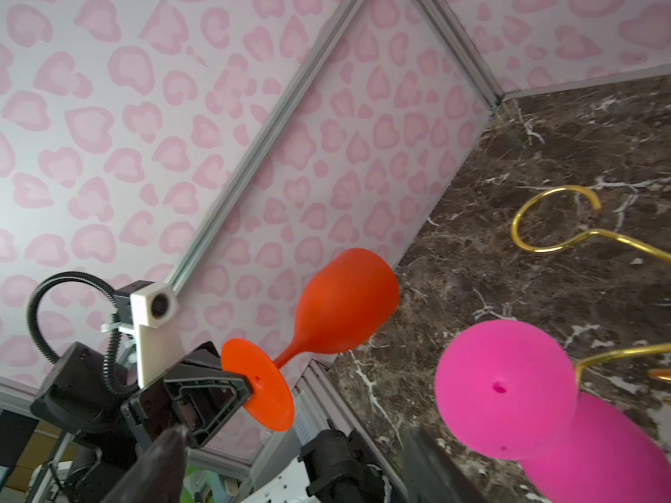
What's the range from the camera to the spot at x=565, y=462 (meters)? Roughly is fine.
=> Roughly 0.24 m.
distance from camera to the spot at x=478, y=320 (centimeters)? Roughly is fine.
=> Roughly 59 cm.
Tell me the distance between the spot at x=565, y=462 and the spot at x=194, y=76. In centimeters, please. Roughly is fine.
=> Roughly 67 cm.
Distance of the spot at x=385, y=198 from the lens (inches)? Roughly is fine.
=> Roughly 32 in.
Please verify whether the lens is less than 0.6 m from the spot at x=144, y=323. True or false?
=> True.
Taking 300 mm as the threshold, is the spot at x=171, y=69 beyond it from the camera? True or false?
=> True.
